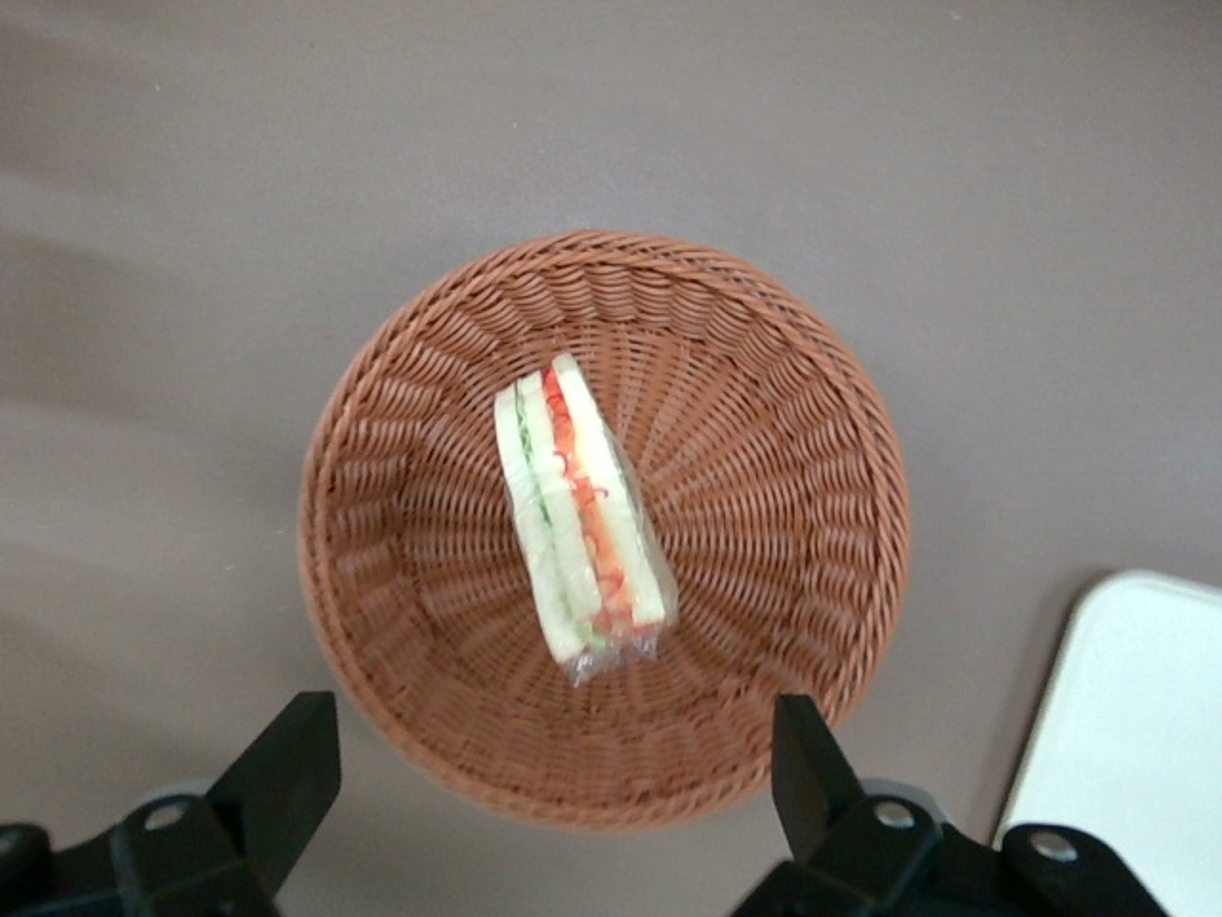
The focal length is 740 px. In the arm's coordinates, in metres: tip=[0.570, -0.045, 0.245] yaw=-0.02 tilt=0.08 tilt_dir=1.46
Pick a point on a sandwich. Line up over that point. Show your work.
Sandwich: at (579, 516)
Going straight down, the gripper lands at: (581, 576)
Offset right in the picture: about 0.000 m
Offset up in the picture: about 0.021 m
Picture right, in the arm's axes = (cos(yaw), sin(yaw)) = (cos(-0.02), sin(-0.02)) = (1.000, -0.020)
Picture up, in the arm's axes = (-sin(yaw), cos(yaw)) = (0.020, 1.000)
Move = offset right * picture right + offset up * picture up = 0.000 * (1.000, -0.020) + 0.021 * (0.020, 1.000) = (0.000, 0.021) m
Goal = tip + move = (0.570, -0.045) + (0.000, 0.021) = (0.570, -0.024) m
Length of the move = sqrt(0.000^2 + 0.021^2) = 0.021 m
Lined up to begin with (within 0.02 m)? 0.021 >= 0.02, so no
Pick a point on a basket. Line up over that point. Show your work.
Basket: at (839, 574)
Going straight down, the gripper lands at: (581, 576)
Offset right in the picture: about 0.128 m
Offset up in the picture: about -0.020 m
Picture right, in the arm's axes = (cos(yaw), sin(yaw)) = (cos(-0.02), sin(-0.02)) = (1.000, -0.020)
Picture up, in the arm's axes = (-sin(yaw), cos(yaw)) = (0.020, 1.000)
Move = offset right * picture right + offset up * picture up = 0.128 * (1.000, -0.020) + (-0.020) * (0.020, 1.000) = (0.128, -0.023) m
Goal = tip + move = (0.570, -0.045) + (0.128, -0.023) = (0.698, -0.068) m
Length of the move = sqrt(0.128^2 + (-0.023)^2) = 0.130 m
Lined up to begin with (within 0.02 m)? 0.130 >= 0.02, so no
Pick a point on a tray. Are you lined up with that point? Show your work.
Tray: at (1137, 746)
Going straight down, the gripper lands at: (581, 576)
Offset right in the picture: about 0.314 m
Offset up in the picture: about -0.131 m
Picture right, in the arm's axes = (cos(yaw), sin(yaw)) = (cos(-0.02), sin(-0.02)) = (1.000, -0.020)
Picture up, in the arm's axes = (-sin(yaw), cos(yaw)) = (0.020, 1.000)
Move = offset right * picture right + offset up * picture up = 0.314 * (1.000, -0.020) + (-0.131) * (0.020, 1.000) = (0.311, -0.137) m
Goal = tip + move = (0.570, -0.045) + (0.311, -0.137) = (0.881, -0.182) m
Length of the move = sqrt(0.311^2 + (-0.137)^2) = 0.340 m
Lined up (within 0.02 m)? 0.340 >= 0.02, so no
